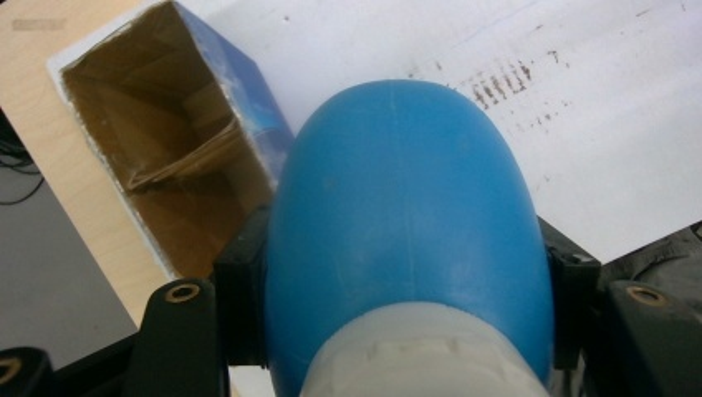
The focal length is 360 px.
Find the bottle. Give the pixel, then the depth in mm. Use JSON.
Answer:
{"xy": [406, 224], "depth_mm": 69}

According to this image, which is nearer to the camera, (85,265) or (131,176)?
(131,176)

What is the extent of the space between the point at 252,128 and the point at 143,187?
0.099 metres

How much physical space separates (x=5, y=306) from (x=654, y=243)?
5.803 feet

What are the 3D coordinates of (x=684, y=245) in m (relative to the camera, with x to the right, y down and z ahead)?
(0.481, 0.067, 0.514)

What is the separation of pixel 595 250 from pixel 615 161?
104 mm

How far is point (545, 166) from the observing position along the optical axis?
15.82 inches

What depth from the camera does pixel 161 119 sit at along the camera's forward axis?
34.8cm

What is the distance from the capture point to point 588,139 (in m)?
0.396

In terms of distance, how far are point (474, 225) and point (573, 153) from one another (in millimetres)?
402

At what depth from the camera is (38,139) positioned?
0.444m

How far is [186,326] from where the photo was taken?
61mm

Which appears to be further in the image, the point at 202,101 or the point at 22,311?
the point at 22,311

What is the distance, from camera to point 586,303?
0.249ft

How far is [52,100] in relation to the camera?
1.420ft

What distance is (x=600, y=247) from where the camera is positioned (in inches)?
16.21

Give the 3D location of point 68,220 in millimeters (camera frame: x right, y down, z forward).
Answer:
(-918, 70, 1156)

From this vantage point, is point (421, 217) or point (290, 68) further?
point (290, 68)
